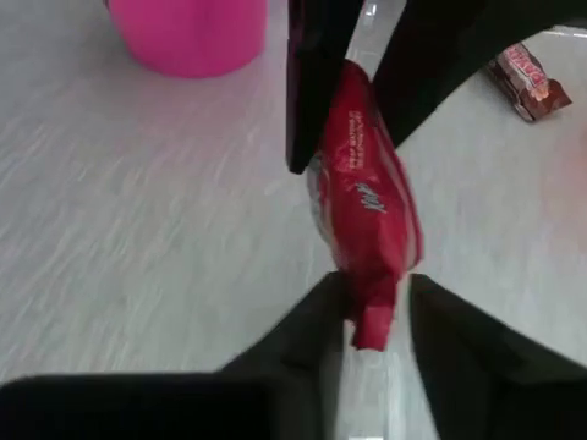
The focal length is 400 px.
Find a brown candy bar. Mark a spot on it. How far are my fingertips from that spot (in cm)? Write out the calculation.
Where the fingertips would meet: at (378, 289), depth ~ 10.9 cm
Brown candy bar: at (536, 92), depth ~ 31.0 cm
Forward = object depth - fingertip depth = 31.0 - 10.9 = 20.1 cm
Right of the fingertips ~ 14.4 cm
Down from the fingertips ~ -12.1 cm
Total distance = sqrt(forward**2 + right**2 + down**2) = sqrt(20.1**2 + 14.4**2 + (-12.1)**2) = 27.5 cm
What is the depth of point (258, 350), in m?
0.07
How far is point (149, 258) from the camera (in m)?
0.22
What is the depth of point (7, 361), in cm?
18.4
